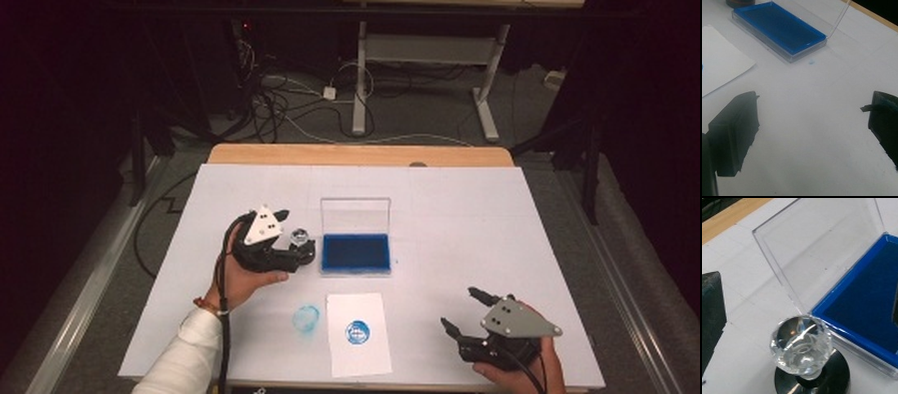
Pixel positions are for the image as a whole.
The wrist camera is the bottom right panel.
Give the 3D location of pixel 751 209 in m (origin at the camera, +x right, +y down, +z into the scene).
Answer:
(-0.086, -0.154, 0.416)

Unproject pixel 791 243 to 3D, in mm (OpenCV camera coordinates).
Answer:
(-7, -43, 191)

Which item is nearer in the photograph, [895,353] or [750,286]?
[895,353]

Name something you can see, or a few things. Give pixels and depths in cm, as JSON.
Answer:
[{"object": "stamp", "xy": [806, 360], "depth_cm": 12.1}]

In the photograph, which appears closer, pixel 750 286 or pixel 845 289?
pixel 845 289

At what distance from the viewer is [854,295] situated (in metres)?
0.209

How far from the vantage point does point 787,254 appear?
191 mm

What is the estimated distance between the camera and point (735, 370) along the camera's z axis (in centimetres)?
19.5

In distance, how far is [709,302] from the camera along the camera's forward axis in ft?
0.298

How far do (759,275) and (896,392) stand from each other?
0.602 feet

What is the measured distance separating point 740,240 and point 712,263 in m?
0.053

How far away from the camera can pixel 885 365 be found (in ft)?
0.545

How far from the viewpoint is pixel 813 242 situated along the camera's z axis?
0.209 m

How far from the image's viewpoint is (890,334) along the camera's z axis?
0.179 meters

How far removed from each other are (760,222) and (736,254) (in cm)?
7.4

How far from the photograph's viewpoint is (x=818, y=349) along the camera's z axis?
0.121m

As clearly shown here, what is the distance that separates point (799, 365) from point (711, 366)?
0.115 meters

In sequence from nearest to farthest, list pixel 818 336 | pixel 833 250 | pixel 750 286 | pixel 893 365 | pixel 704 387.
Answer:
pixel 818 336
pixel 893 365
pixel 704 387
pixel 833 250
pixel 750 286
